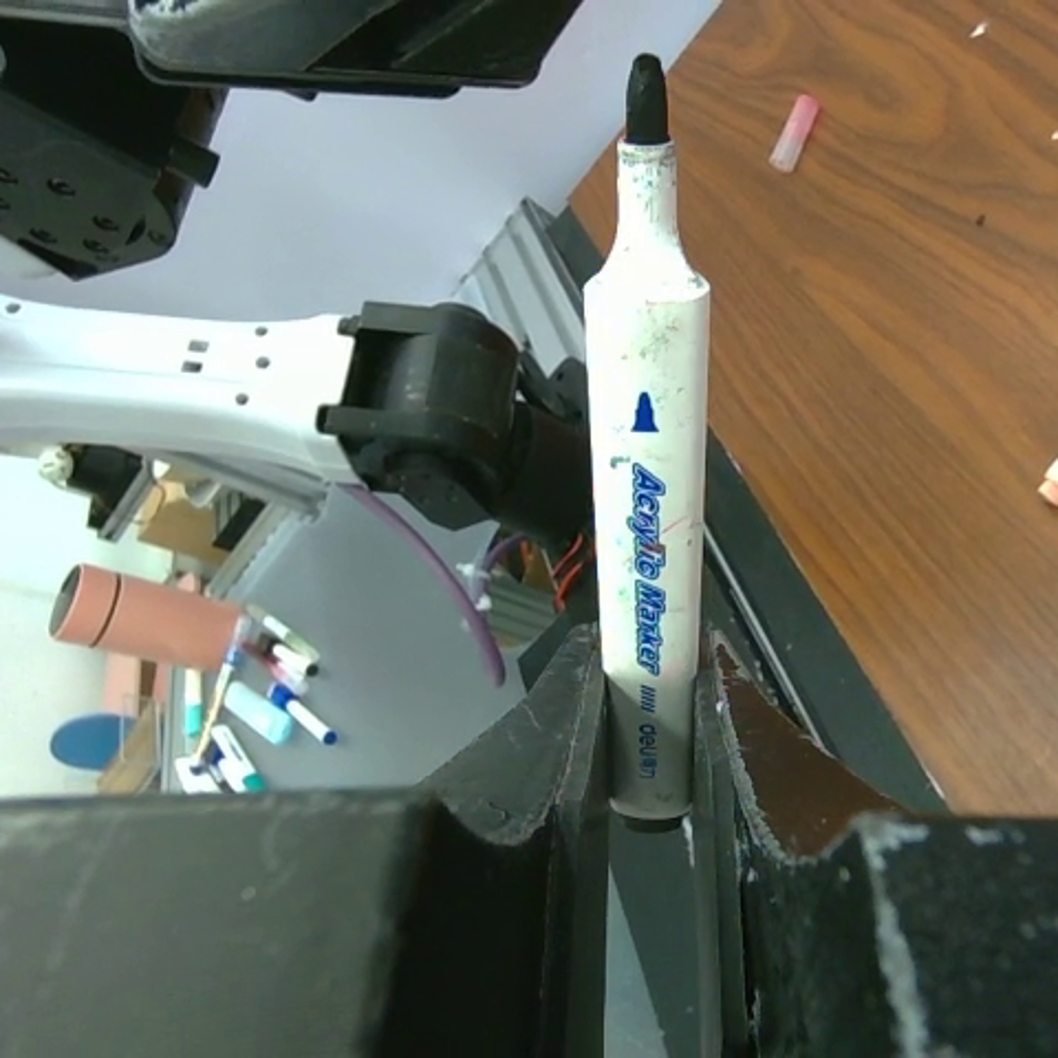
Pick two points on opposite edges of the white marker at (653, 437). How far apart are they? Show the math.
True size ~ 1.3 cm
Opposite edges: (591, 437), (706, 437)
Apparent size = 706 - 591 = 115 px
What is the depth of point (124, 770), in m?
2.071
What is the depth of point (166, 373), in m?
0.367
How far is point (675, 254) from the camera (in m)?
0.087
